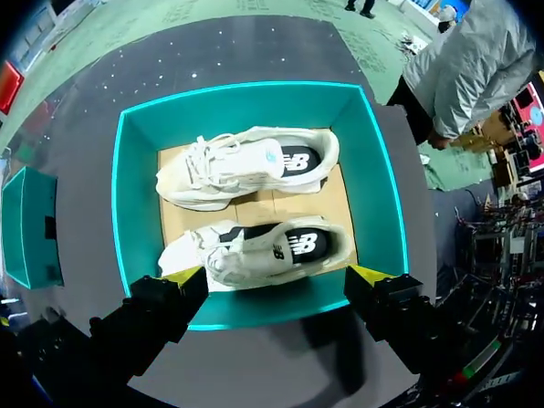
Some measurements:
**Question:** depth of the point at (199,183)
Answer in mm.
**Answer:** Around 256 mm.

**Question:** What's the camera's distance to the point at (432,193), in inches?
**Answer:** Around 50.0 in.

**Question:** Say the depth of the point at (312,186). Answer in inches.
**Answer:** Around 12.2 in.

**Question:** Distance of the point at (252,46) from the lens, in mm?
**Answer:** Around 1282 mm.

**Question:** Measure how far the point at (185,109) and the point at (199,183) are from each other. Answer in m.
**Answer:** Around 0.111 m.

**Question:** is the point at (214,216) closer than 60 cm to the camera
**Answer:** Yes.

